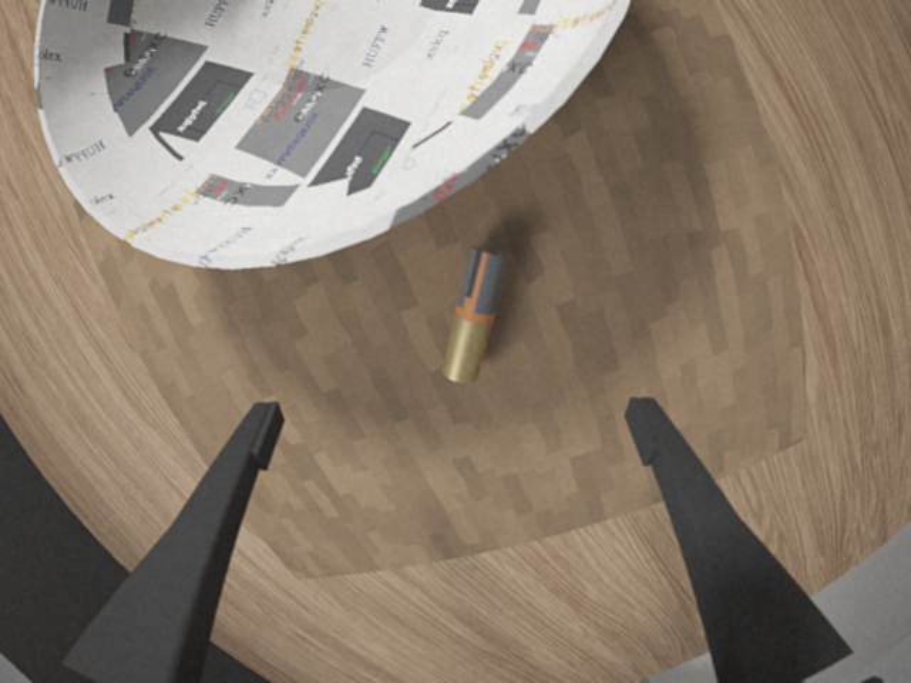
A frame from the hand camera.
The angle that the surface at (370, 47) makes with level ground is 0 degrees.
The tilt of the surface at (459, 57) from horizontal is 37 degrees.
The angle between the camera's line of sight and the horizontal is 68 degrees.
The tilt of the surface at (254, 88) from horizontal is 32 degrees.
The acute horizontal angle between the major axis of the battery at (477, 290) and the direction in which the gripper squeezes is 77 degrees.
